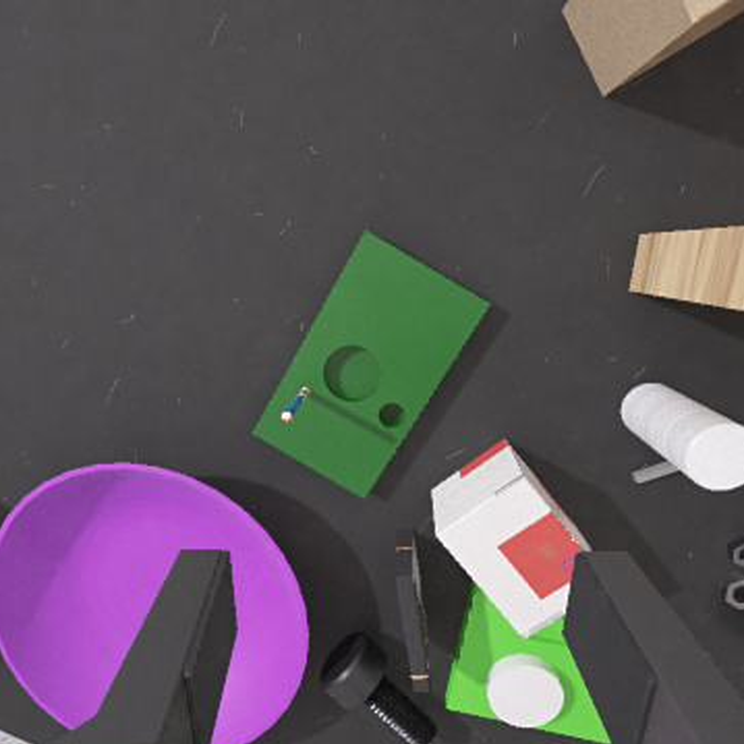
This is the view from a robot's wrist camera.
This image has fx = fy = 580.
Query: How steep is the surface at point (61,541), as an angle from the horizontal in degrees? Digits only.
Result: 36
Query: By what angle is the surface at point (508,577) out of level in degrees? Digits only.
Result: 0
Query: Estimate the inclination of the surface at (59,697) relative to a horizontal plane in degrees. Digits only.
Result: 56
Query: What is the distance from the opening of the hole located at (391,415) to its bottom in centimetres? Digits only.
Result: 1
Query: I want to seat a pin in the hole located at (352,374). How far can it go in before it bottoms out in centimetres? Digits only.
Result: 1
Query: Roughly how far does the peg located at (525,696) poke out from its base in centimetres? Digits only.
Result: 1
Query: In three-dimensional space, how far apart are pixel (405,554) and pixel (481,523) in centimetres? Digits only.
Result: 5
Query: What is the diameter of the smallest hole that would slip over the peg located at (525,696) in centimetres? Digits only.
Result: 4
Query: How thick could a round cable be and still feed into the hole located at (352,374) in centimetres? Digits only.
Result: 3
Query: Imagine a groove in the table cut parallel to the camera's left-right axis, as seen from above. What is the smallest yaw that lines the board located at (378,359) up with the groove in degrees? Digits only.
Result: 60
